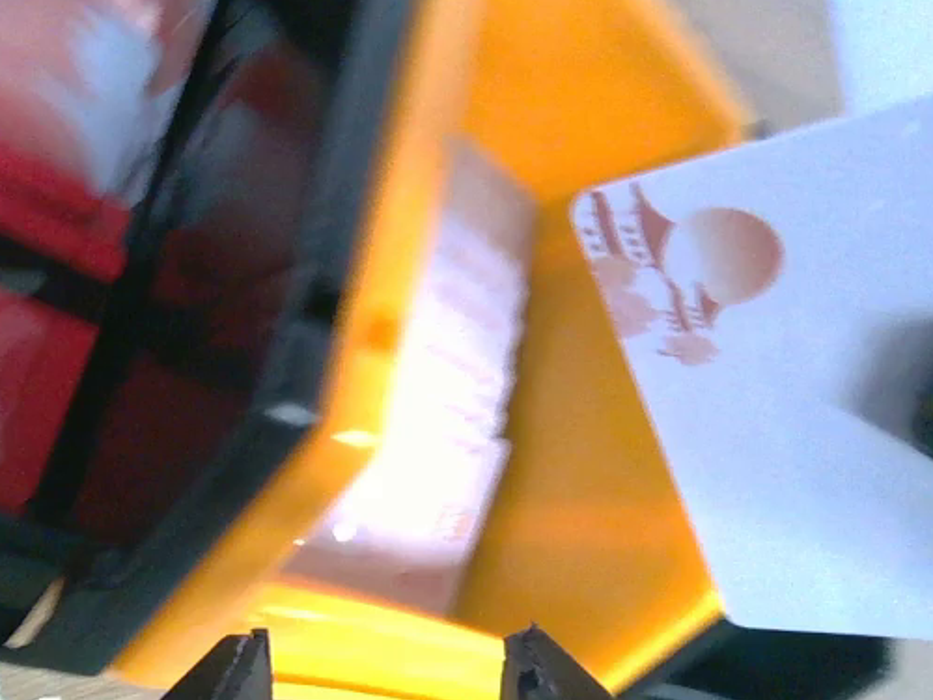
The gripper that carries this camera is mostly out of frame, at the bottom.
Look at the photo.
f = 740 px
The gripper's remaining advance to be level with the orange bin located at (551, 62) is 0.15 m.
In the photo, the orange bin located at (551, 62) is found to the right of the gripper.
